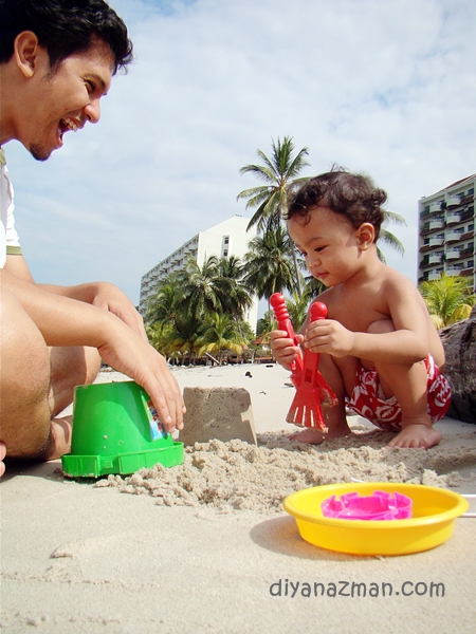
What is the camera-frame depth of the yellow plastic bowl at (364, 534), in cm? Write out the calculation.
Edges: (283, 507), (468, 507)
True size across the view ≈ 36.8 cm
Size in pixels = 468 − 283 = 185 px
Focal length ≈ 490 px
Distance = focal length × true size ÷ size in pixels = 490 × 36.8 ÷ 185 = 97.5 cm
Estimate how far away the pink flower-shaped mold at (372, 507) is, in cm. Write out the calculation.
Edges: (320, 505), (412, 505)
True size across the view ≈ 22.5 cm
Size in pixels = 412 − 320 = 92 px
Distance = focal length × true size ÷ size in pixels = 490 × 22.5 ÷ 92 = 119.8 cm
